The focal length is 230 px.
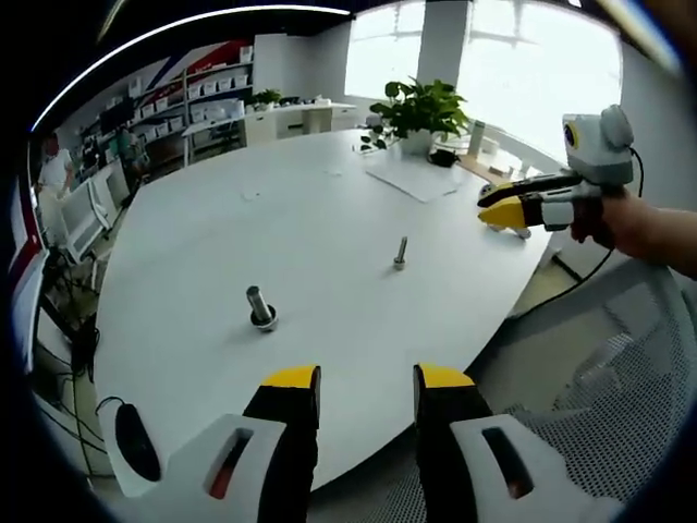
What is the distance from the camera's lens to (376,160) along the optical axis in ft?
2.580

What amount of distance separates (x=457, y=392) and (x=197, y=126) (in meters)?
3.564

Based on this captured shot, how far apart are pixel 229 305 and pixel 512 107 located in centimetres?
283.2

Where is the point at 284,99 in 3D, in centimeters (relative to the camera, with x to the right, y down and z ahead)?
(-123.3, -259.7, 280.2)

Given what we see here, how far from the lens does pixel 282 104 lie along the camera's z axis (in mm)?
2811

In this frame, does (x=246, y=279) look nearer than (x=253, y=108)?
Yes

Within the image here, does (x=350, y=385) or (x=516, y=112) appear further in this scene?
(x=516, y=112)

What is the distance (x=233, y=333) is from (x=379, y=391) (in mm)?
205

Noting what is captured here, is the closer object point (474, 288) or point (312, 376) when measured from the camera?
point (312, 376)

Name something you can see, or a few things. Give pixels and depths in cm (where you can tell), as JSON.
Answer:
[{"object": "white table", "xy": [305, 207], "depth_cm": 50.8}, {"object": "thinner bolt", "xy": [401, 253], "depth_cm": 37.3}, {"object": "paper sheet", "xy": [412, 178], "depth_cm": 69.5}, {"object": "potted plant", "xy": [419, 109], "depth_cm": 72.9}, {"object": "grey mesh chair", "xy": [621, 360]}, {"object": "thick grey stud", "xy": [259, 307], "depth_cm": 25.5}]

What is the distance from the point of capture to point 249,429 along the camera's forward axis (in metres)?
0.052

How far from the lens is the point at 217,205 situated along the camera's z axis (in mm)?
508

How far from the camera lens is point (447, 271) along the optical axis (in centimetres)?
39.0

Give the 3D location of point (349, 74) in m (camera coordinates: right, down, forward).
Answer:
(-0.258, -3.476, 3.163)

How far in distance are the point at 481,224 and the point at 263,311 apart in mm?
528

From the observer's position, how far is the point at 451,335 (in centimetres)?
29.8

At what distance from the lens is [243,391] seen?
8.53 inches

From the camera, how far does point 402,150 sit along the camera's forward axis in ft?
2.963
